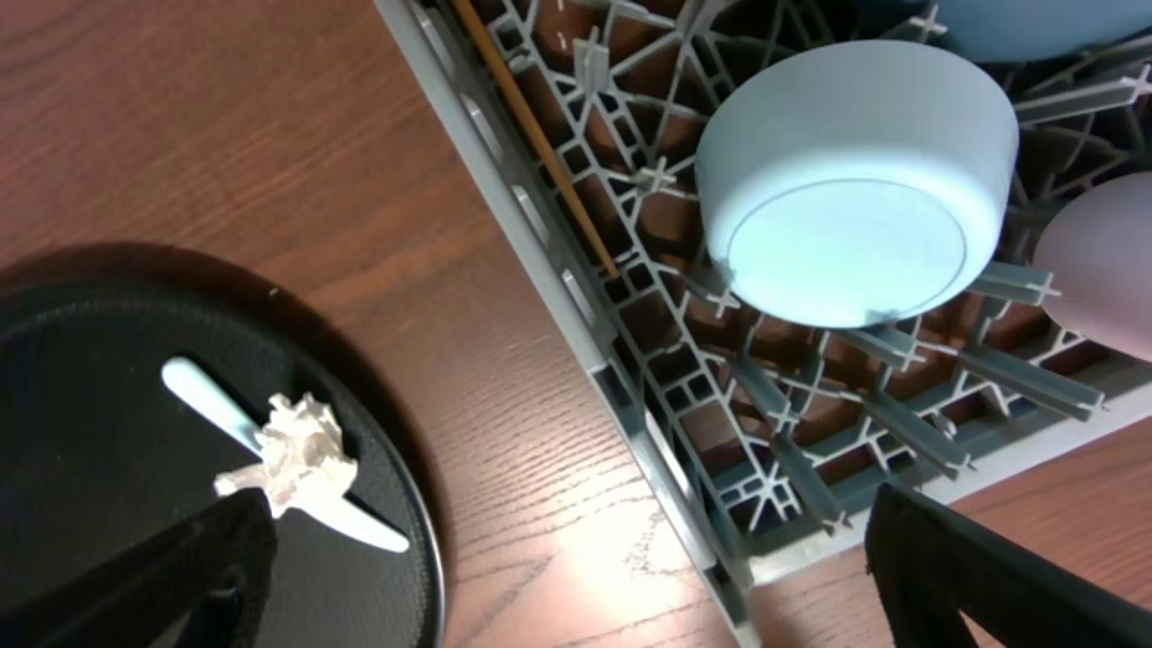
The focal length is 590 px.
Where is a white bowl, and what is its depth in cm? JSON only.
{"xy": [857, 150], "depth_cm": 18.3}
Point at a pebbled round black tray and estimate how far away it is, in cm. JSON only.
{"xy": [114, 458], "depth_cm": 35.2}
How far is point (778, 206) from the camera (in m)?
0.202
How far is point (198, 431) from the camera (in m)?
0.345
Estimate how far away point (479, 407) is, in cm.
33.7
